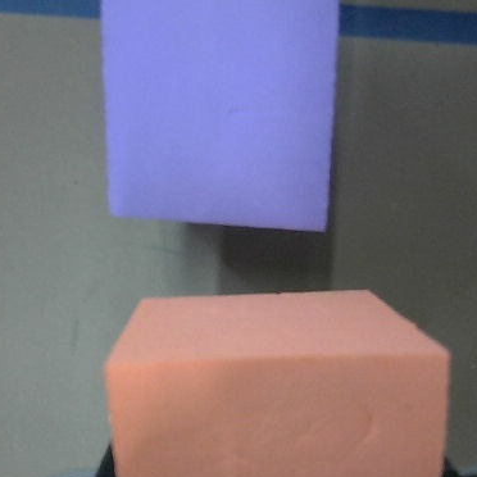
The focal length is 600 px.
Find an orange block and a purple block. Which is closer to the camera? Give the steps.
Orange block: pixel (280, 418), depth: about 10.9 cm
Purple block: pixel (219, 75), depth: about 15.6 cm
Depths: 10.9 < 15.6
Closer: orange block
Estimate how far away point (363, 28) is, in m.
0.204
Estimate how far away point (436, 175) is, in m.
0.213
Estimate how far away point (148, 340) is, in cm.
11.9
